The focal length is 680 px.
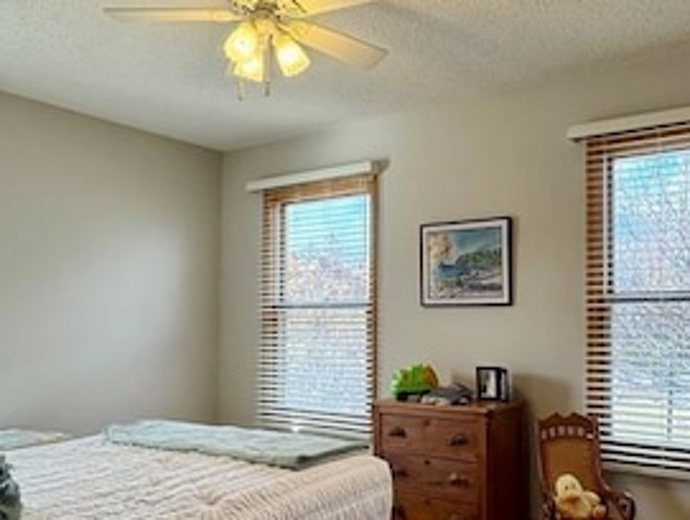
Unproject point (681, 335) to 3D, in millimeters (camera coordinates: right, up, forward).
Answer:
(1704, -383, 3213)

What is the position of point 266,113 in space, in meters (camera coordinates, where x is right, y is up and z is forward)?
(-0.47, 0.93, 4.53)

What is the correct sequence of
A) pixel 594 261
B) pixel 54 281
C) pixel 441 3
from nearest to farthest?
pixel 441 3 < pixel 594 261 < pixel 54 281

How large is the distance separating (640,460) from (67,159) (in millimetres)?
3805

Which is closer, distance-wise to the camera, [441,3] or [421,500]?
[441,3]

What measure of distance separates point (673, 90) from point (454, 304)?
1.68 m

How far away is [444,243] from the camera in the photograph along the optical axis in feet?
13.6

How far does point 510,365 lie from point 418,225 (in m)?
1.07

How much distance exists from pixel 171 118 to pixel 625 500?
361cm

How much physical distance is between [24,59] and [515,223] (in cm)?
274

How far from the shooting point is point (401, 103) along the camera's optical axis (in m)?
4.27

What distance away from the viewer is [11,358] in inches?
162

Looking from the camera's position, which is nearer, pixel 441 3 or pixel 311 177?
pixel 441 3

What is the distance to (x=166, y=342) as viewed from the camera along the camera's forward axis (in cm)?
500

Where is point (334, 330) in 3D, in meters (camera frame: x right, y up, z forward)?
(-0.04, -0.50, 4.67)

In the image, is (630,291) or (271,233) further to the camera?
(271,233)

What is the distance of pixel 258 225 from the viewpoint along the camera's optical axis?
5.17 metres

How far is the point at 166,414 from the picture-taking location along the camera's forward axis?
4.94 metres

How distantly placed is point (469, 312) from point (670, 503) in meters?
1.52

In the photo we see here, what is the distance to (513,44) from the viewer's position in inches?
132

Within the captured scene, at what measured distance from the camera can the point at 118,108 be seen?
178 inches

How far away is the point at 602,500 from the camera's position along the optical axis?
316cm

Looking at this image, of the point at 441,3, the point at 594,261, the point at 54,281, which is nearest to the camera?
the point at 441,3
